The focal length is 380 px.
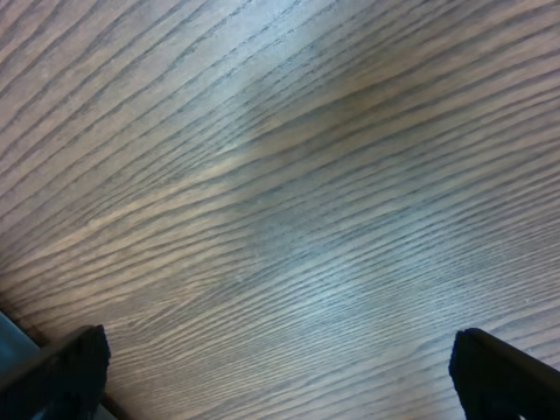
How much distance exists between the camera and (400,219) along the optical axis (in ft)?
0.675

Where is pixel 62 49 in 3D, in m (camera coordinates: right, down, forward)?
(-0.108, -0.080, 0.186)

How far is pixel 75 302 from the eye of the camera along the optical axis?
25.8 centimetres

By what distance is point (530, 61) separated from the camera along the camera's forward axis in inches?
6.55

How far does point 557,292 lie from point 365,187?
0.128m

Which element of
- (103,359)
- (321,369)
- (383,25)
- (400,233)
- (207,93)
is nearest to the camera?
(103,359)

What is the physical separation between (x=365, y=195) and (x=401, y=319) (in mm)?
87

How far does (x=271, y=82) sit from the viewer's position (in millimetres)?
182

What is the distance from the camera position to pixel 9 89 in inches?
7.77

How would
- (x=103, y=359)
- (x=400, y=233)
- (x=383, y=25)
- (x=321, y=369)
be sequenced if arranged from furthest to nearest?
(x=321, y=369)
(x=400, y=233)
(x=383, y=25)
(x=103, y=359)

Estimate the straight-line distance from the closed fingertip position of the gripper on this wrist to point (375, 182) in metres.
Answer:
0.125

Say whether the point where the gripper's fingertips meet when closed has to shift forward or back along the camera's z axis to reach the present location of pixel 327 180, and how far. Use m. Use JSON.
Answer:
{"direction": "forward", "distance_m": 0.106}

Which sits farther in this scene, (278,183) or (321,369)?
(321,369)

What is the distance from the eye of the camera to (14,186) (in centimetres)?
22.3

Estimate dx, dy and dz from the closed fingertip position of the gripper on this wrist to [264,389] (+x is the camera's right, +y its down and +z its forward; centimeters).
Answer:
(-1.1, 9.5, 17.9)

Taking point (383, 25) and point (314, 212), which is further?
point (314, 212)

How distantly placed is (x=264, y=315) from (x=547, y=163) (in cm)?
17.9

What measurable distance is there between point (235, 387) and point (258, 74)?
0.219 meters

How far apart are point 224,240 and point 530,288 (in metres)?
0.178

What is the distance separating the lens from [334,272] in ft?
0.738

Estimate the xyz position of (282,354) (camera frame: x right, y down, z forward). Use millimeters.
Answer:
(2, 98, 258)

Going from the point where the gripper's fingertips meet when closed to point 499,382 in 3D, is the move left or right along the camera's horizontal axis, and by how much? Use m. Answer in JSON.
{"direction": "right", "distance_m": 0.045}

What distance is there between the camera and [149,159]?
0.206 metres

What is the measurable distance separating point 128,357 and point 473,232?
0.246 metres

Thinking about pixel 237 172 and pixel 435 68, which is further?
pixel 237 172

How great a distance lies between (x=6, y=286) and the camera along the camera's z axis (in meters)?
0.259

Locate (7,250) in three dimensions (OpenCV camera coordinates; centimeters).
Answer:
(-17.8, 2.6, 24.5)
